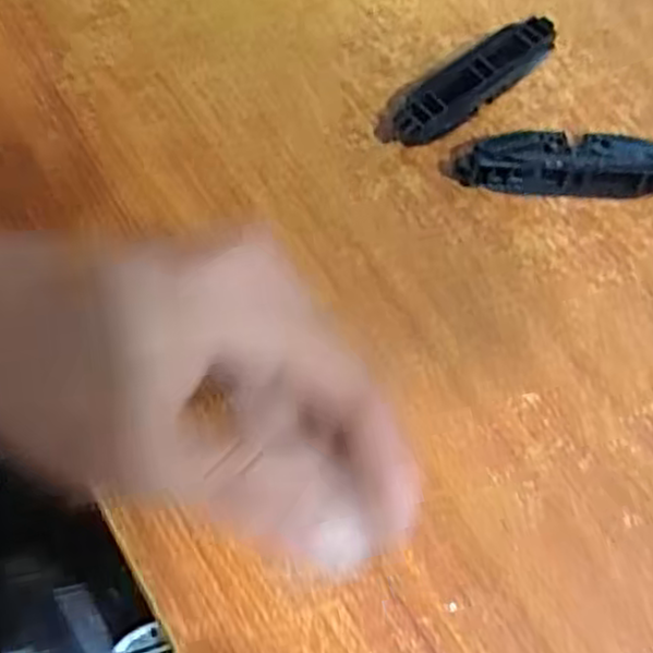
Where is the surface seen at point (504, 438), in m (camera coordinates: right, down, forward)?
(0.056, 0.036, 0.261)

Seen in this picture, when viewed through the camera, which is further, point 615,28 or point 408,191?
point 615,28

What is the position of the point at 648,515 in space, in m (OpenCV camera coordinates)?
(0.098, 0.058, 0.255)

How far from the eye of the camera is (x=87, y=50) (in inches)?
12.25

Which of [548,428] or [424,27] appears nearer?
[548,428]

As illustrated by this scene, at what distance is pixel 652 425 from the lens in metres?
0.267

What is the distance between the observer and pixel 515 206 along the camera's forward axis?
0.299 meters

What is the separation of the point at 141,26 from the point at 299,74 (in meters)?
0.070

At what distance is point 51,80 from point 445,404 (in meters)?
0.197

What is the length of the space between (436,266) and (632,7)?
0.156 m

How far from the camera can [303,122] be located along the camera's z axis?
0.307 metres

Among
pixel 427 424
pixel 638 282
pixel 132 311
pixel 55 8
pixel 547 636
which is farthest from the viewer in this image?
pixel 55 8

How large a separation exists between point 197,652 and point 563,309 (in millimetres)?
164

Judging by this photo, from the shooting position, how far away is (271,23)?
32.7 cm

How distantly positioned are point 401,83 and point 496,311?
4.10 inches

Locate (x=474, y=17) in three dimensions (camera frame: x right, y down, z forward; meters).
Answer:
(0.062, -0.130, 0.337)

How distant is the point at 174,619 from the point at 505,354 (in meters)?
0.136

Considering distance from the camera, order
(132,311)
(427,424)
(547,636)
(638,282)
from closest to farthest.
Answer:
(132,311), (547,636), (427,424), (638,282)

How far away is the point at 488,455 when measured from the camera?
258 millimetres

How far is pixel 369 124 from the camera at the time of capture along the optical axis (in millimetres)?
309

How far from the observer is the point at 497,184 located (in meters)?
0.301

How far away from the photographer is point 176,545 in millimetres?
236

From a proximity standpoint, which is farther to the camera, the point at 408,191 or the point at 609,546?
the point at 408,191
